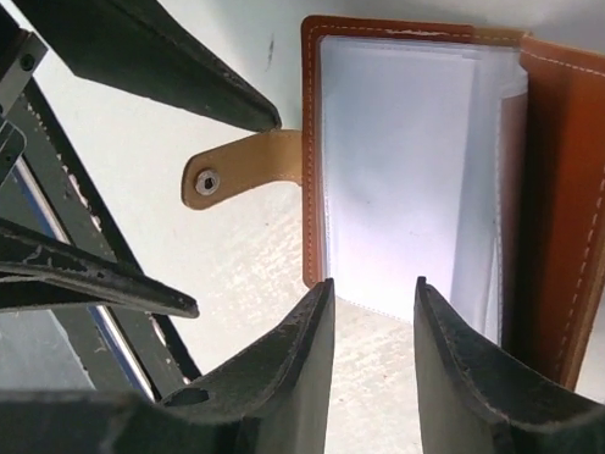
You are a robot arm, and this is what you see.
What's the depth of pixel (410, 453) in this frame? Use meters. Answer: 0.226
Check whether the distance from the camera to pixel (56, 199) is below 0.7 m. Answer: Yes.
From the camera, how far is pixel (343, 25)? Use meters. Answer: 0.167
